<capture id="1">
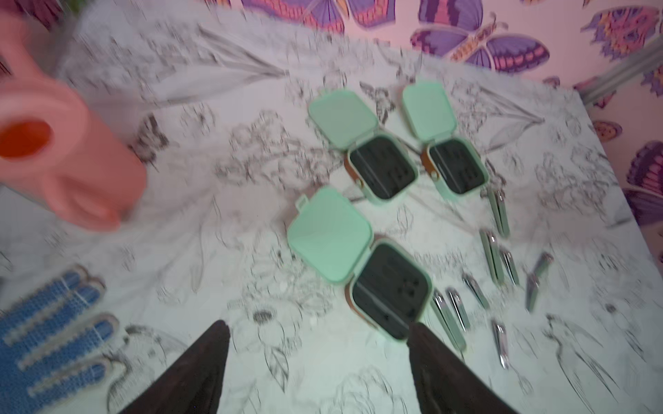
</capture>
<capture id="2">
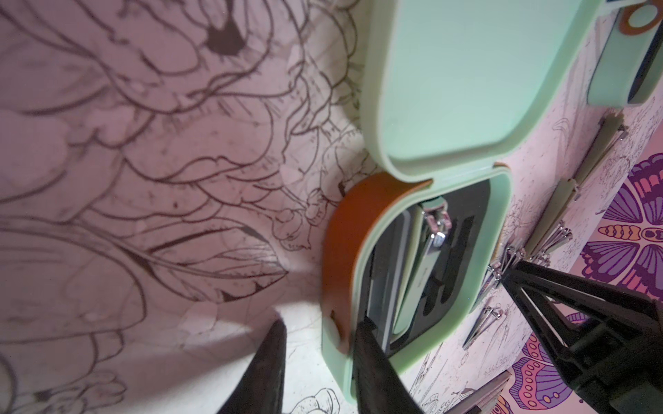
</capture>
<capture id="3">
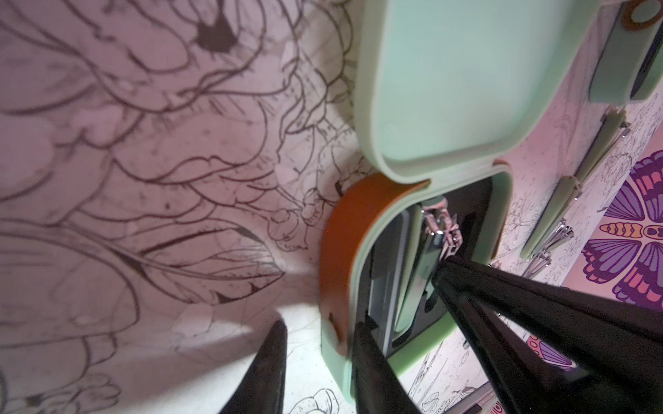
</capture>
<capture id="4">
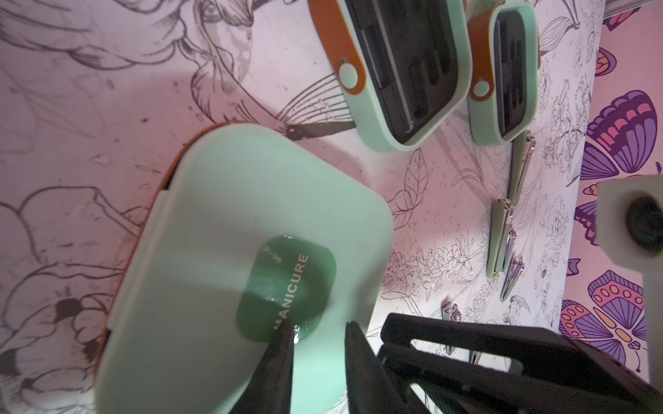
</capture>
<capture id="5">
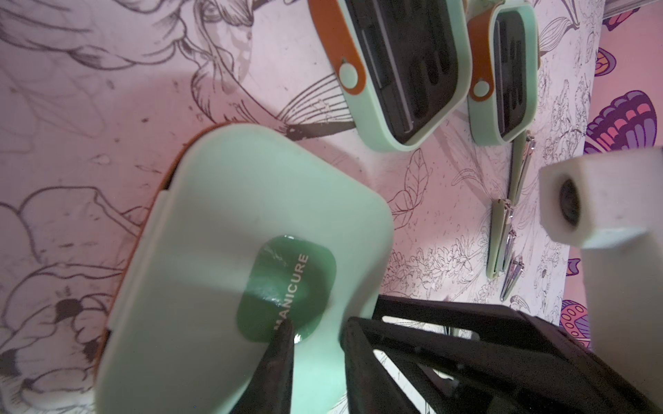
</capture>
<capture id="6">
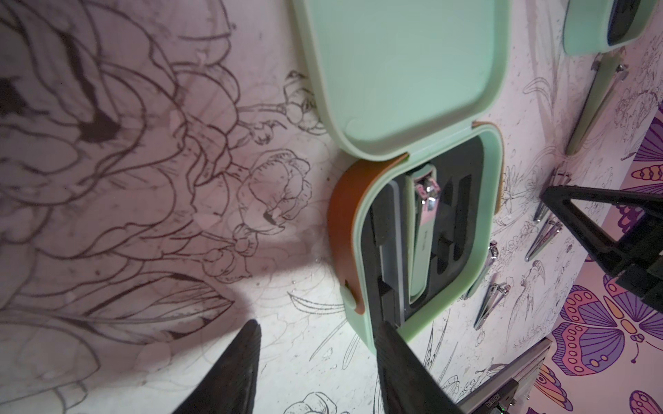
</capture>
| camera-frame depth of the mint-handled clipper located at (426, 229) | 11.9 centimetres |
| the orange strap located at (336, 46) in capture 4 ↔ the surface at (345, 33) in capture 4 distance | 0.7 centimetres |
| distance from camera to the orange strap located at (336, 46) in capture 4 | 11.4 centimetres |
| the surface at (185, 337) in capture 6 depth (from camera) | 8.9 centimetres |
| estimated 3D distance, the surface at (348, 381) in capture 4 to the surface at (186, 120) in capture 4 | 11.0 centimetres |
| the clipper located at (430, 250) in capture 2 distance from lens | 10.2 centimetres |
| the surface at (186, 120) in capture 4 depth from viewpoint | 9.1 centimetres |
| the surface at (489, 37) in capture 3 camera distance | 6.7 centimetres |
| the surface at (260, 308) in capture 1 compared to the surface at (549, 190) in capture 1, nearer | the surface at (260, 308) in capture 1 |
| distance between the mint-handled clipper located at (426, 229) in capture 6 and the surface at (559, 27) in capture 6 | 17.4 centimetres |
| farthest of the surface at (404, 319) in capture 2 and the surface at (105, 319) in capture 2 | the surface at (404, 319) in capture 2 |
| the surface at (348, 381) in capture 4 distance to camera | 8.3 centimetres |
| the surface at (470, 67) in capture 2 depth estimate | 6.2 centimetres |
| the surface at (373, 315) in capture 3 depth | 10.8 centimetres |
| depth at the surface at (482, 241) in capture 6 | 15.5 centimetres |
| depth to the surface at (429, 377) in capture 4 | 8.9 centimetres |
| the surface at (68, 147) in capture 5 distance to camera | 7.4 centimetres |
